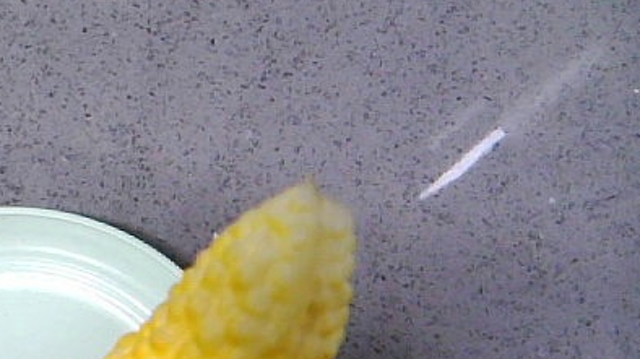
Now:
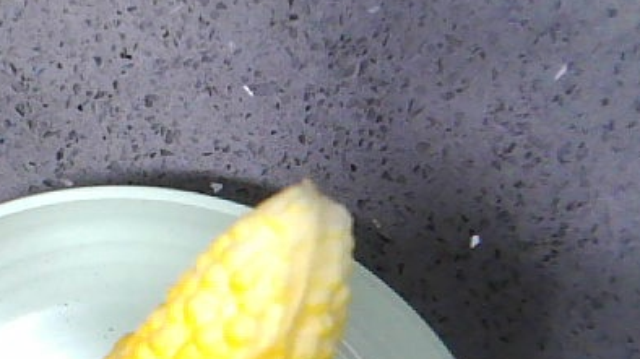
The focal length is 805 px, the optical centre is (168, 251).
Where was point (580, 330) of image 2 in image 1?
hidden
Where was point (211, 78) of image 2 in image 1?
[41, 153]
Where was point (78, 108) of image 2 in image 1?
out of view
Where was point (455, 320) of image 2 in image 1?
hidden
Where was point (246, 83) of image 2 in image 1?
[63, 154]
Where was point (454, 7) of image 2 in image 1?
[183, 102]
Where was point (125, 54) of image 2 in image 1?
out of view
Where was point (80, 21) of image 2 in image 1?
out of view
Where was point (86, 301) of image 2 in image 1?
out of view
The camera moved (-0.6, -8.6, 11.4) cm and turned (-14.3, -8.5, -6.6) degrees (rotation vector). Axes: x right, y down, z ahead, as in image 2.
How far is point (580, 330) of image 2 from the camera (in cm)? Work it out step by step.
Same point in image 1: hidden, so can't triangulate
Depth ≈ 22.6 cm
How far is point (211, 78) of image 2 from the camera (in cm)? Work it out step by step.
Same point in image 1: (41, 153)
Lens distortion: small
Corrected for the turn = (41, 153) rotated by (14.3, 8.5, 6.6) degrees = (182, -67)
Disparity in y = -67 − 78 = -145 px
Pixels from centre = -67 − 251 = -318 px
Depth = (focal length × move down − pixels from centre × move ahead) ÷ disparity = (805 × (-8.6) − (-318) × 11.4) ÷ (-145) = (-6923 − (-3625.2)) ÷ (-145) = -3297.8 ÷ (-145) = 22.7 cm
